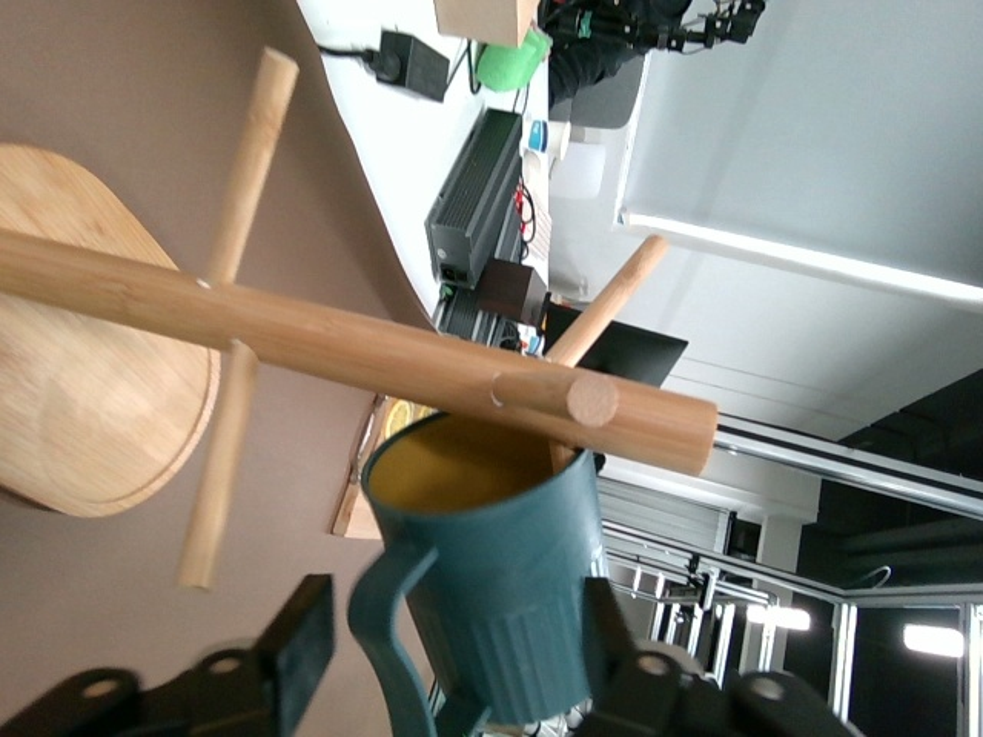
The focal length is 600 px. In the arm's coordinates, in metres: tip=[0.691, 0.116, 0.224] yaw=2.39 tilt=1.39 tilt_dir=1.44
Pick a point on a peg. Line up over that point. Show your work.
Peg: at (590, 399)
Spot straight below the gripper: (393, 579)
Error right in the image ≈ 0.063 m
Error up in the image ≈ 0.016 m
Image right, in the arm's axes = (cos(yaw), sin(yaw)) = (cos(2.39), sin(2.39)) = (-0.731, 0.683)
Image up, in the arm's axes = (-sin(yaw), cos(yaw)) = (-0.683, -0.731)
Move = error right · image right + error up · image up = 0.063 · (-0.731, 0.683) + 0.016 · (-0.683, -0.731) = (-0.057, 0.031) m
New position = tip + move = (0.691, 0.116) + (-0.057, 0.031) = (0.634, 0.147) m
Length of the move = √((-0.057)² + 0.031²) = 0.065 m
Lined up before the move (within 0.02 m)? 0.065 ≥ 0.02, so no
